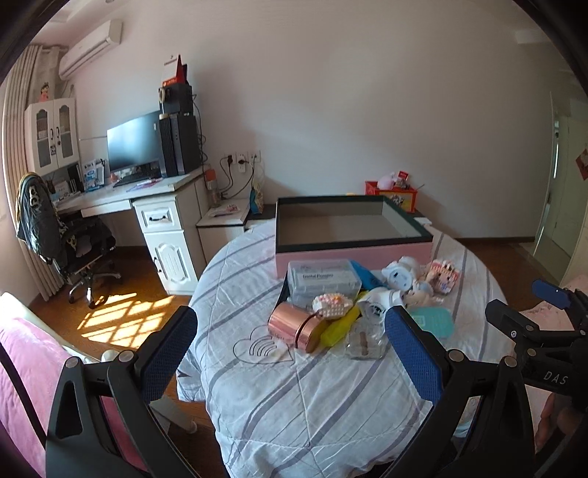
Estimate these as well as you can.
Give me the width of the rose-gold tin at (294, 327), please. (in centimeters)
6
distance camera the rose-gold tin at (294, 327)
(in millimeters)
228
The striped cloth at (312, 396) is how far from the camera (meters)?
0.18
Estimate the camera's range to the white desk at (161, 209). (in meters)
1.05
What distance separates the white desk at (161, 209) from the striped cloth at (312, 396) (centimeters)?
116
